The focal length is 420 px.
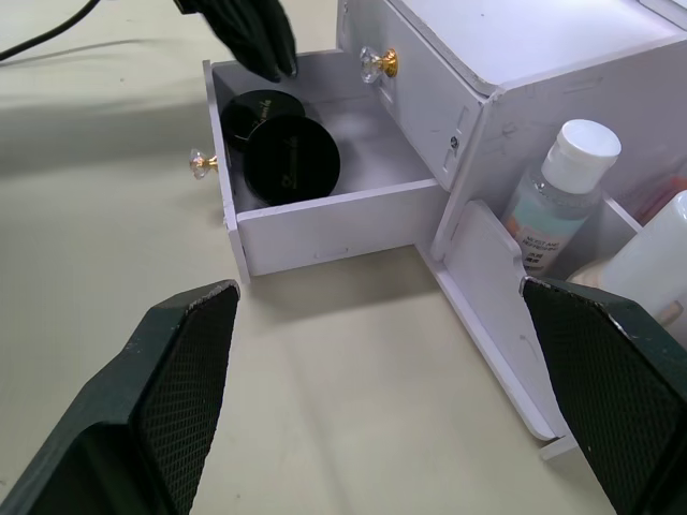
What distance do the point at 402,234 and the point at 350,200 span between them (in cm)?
4.9

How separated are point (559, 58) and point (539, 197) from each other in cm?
6.4

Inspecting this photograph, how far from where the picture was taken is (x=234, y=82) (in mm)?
279

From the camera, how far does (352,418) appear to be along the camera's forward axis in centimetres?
19.7

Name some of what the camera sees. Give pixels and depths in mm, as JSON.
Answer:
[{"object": "open drawer", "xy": [321, 220], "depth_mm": 207}, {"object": "compacts", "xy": [276, 149], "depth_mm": 227}]

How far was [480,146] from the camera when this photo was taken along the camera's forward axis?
0.18m

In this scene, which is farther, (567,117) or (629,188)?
(629,188)

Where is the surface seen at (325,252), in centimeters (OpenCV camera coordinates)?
(-0.9, -0.2, 23.0)

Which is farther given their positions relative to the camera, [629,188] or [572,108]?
[629,188]

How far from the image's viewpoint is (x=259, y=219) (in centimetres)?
19.3

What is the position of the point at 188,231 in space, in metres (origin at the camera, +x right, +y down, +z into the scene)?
(-0.094, -0.016, 0.255)

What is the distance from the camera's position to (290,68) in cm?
24.2

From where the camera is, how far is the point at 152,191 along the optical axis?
0.27 meters

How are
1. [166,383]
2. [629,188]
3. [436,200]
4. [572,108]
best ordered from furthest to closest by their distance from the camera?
[629,188] → [436,200] → [572,108] → [166,383]

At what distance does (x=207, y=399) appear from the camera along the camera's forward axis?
0.08 meters

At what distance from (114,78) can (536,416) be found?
1.275 ft

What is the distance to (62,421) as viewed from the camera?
5.7cm

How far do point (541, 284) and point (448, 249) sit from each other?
140 millimetres
